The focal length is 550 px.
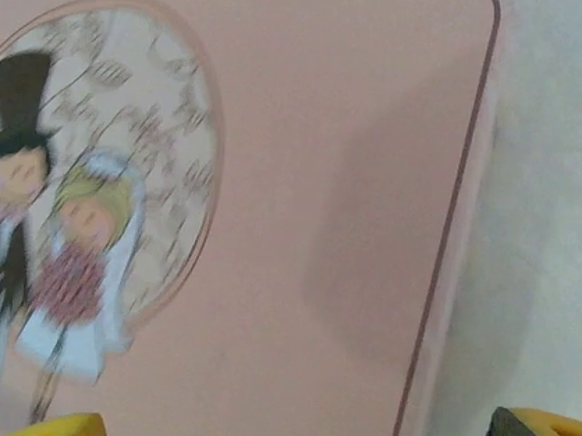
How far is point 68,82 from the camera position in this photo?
18.3 centimetres

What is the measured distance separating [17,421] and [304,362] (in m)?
0.100

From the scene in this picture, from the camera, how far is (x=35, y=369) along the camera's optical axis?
0.171 meters

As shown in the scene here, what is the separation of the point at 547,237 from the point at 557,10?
0.089 m

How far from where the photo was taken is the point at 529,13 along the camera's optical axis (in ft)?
0.712

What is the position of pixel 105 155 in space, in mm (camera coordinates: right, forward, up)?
(-59, 173, 20)

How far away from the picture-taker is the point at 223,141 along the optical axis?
0.158 meters

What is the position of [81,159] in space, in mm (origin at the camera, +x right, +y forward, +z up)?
(-68, 176, 19)

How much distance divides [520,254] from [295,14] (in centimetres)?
12.1

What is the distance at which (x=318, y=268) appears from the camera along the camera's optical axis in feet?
0.466

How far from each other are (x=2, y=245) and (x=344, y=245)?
0.393ft

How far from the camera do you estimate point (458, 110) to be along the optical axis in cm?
13.5

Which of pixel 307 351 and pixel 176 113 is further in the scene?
pixel 176 113

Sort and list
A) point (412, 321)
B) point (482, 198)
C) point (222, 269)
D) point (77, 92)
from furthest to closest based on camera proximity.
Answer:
point (482, 198) > point (77, 92) > point (222, 269) > point (412, 321)

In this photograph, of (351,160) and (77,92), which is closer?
(351,160)

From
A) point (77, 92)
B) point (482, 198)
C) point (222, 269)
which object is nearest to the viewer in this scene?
point (222, 269)

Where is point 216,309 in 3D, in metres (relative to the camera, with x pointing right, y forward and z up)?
(-0.021, 0.151, -0.025)

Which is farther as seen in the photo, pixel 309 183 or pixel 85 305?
pixel 85 305

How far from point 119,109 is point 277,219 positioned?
6.6cm

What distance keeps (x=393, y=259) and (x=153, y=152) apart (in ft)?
0.261

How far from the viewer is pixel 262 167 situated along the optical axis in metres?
0.152

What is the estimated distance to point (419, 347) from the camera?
130 millimetres

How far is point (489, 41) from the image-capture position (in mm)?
135
